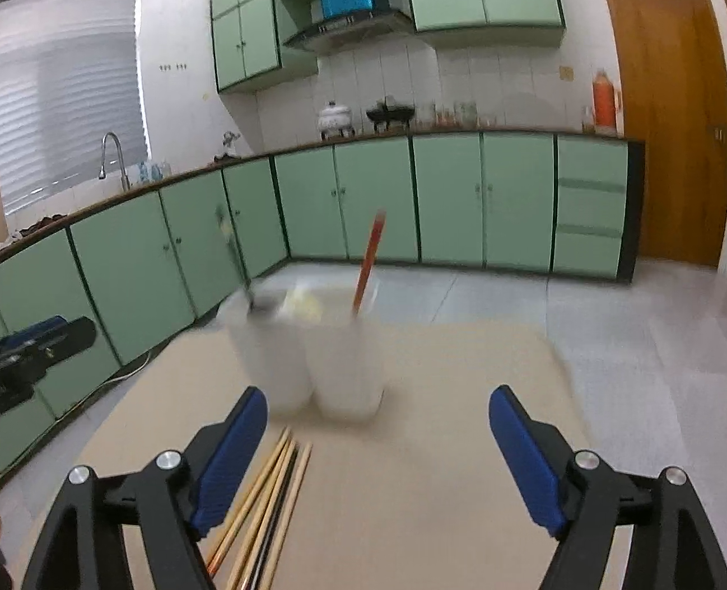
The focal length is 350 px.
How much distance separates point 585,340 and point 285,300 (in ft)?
4.123

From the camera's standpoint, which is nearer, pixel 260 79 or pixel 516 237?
pixel 516 237

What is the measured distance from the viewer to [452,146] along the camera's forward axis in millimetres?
1547

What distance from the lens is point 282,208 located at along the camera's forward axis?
2.202 metres

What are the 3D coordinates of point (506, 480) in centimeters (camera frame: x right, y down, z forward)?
(11.6, 15.2, 23.4)

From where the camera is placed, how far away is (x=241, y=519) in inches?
8.91

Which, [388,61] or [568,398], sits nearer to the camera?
[568,398]

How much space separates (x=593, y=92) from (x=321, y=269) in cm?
193.0

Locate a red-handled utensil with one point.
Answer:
[367,262]

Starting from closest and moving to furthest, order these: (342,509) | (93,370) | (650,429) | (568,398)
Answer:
(342,509)
(568,398)
(650,429)
(93,370)

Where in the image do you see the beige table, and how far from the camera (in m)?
(434,497), 0.234 m

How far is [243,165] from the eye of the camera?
185.9cm

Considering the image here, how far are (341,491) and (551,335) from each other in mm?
1224

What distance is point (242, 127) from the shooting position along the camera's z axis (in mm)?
2412

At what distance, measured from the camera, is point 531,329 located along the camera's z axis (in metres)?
0.418

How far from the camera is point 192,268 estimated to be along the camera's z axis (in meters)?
1.597

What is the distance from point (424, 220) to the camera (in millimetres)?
1806

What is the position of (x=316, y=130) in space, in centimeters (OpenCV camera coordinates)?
(-37.1, -126.2, 240.4)

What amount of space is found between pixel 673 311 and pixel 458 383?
1.616m
